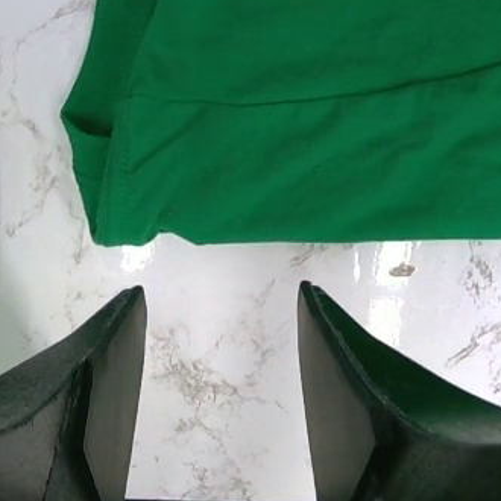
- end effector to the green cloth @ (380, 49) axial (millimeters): 119
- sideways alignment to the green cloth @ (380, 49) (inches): right by 2.4
